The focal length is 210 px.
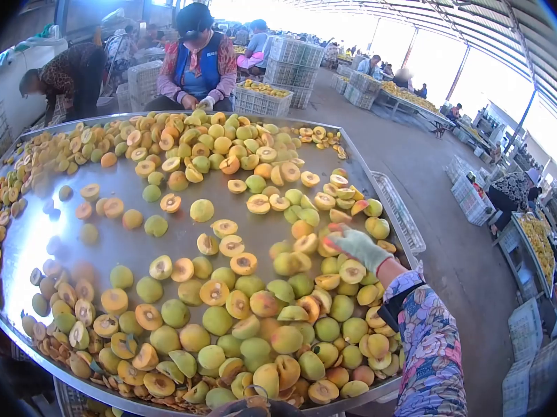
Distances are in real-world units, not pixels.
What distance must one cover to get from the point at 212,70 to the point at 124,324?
1.15 metres

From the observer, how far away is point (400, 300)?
311mm

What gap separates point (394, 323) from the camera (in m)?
0.33

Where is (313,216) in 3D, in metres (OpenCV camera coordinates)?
(0.087, 0.019, 0.530)

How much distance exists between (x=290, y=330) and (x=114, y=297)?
35.2cm

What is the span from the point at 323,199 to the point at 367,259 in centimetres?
25.9

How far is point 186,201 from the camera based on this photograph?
58.3 cm

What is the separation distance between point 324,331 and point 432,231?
1.40 metres

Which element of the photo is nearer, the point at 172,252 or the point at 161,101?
the point at 172,252

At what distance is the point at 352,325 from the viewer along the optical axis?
1.283 ft

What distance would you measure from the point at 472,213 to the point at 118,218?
266.2 cm

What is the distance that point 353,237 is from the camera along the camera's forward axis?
44.8cm

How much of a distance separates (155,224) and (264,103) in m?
1.62

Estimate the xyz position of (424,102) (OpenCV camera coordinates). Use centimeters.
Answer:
(314.4, -228.5, 337.1)

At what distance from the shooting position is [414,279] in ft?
1.03

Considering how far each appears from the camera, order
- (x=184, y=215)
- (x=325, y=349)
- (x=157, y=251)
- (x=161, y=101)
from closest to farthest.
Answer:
1. (x=325, y=349)
2. (x=157, y=251)
3. (x=184, y=215)
4. (x=161, y=101)

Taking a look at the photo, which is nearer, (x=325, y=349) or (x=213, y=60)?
(x=325, y=349)

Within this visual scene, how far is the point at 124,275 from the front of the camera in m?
0.35

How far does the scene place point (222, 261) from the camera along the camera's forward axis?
1.579ft

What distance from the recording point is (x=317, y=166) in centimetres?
79.8

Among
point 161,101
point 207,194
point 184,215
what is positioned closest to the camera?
point 184,215

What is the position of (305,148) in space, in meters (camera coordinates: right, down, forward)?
(0.113, -0.254, 0.881)
